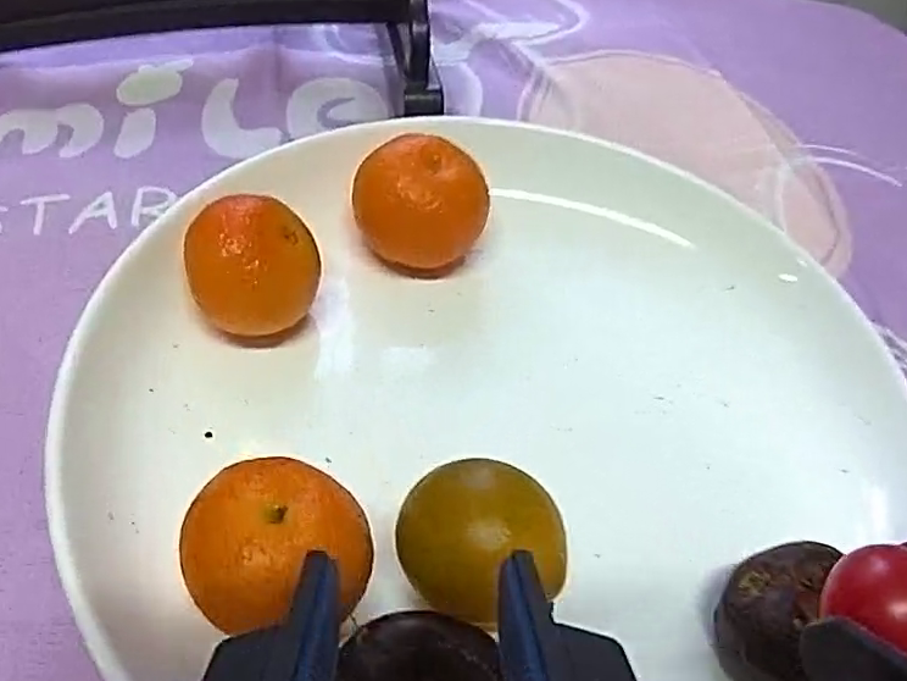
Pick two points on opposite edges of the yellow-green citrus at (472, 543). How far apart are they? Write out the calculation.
Actual size ≈ 3.8 cm
Edges: (406, 577), (554, 503)
Size in pixels = sqrt((554 - 406)^2 + (577 - 503)^2) = 165 px
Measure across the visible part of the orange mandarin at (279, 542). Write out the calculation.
Actual size ≈ 4.4 cm
Edges: (178, 553), (371, 533)
Size in pixels = sqrt((371 - 178)^2 + (553 - 533)^2) = 194 px
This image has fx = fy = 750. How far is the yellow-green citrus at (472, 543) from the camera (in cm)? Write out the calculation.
Depth = focal length * actual size / size in pixels = 750 * 3.8 / 165 = 17.3 cm
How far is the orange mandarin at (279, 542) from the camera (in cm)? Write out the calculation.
Depth = focal length * actual size / size in pixels = 750 * 4.4 / 194 = 17.0 cm
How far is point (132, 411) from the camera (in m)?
0.196
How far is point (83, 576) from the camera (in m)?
0.149
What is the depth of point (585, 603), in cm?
19.2
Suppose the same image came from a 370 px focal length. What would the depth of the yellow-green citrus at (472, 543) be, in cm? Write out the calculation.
Depth = focal length * actual size / size in pixels = 370 * 3.8 / 165 = 8.5 cm
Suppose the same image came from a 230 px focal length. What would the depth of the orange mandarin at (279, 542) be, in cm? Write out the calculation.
Depth = focal length * actual size / size in pixels = 230 * 4.4 / 194 = 5.2 cm
